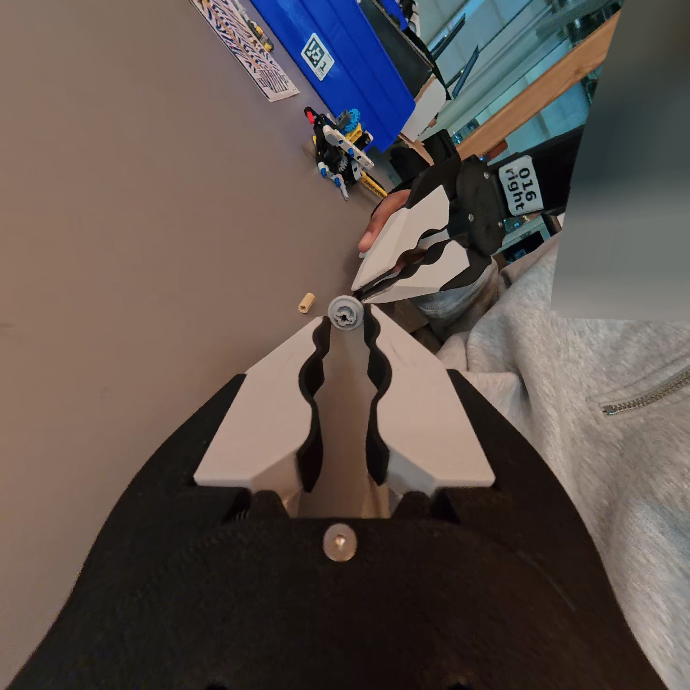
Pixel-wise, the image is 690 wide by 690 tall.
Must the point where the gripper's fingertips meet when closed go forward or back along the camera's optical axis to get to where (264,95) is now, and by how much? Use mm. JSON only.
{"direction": "forward", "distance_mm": 149}

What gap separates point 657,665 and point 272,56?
0.598 metres

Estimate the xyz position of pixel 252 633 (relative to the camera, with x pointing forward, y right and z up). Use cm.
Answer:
(4.1, -1.3, -4.0)

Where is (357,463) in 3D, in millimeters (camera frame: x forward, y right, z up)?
(183, 8, -75)

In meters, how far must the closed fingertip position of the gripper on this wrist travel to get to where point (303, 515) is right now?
0.100

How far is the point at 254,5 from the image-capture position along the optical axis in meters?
0.388

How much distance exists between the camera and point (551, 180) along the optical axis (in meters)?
0.201

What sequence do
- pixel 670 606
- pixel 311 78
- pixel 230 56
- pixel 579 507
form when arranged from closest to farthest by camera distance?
pixel 670 606 → pixel 579 507 → pixel 230 56 → pixel 311 78

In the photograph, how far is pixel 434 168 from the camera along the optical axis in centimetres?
19.8

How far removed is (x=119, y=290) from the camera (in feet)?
0.398

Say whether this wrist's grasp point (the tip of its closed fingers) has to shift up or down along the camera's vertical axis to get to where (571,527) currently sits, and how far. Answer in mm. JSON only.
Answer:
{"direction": "down", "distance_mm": 50}

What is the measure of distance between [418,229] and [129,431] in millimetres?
188

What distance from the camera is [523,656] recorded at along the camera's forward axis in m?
0.039

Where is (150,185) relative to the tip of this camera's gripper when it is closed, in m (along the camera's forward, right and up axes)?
(0.001, -0.103, 0.070)

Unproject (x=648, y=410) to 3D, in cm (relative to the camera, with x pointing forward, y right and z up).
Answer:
(17.6, 18.4, -4.0)

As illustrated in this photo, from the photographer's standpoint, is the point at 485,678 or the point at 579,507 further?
the point at 579,507

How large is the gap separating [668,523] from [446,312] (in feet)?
0.780

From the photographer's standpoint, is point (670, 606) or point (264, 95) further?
point (264, 95)

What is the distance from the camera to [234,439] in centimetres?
7.3

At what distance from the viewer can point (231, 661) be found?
0.038 metres

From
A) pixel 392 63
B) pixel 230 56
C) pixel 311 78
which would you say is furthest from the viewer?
pixel 311 78

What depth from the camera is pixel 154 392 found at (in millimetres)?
115

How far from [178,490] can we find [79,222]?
0.126m

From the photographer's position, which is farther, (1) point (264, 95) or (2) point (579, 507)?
(1) point (264, 95)

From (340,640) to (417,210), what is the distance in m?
0.204

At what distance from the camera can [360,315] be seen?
0.485 feet

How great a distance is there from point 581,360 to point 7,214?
0.317 m
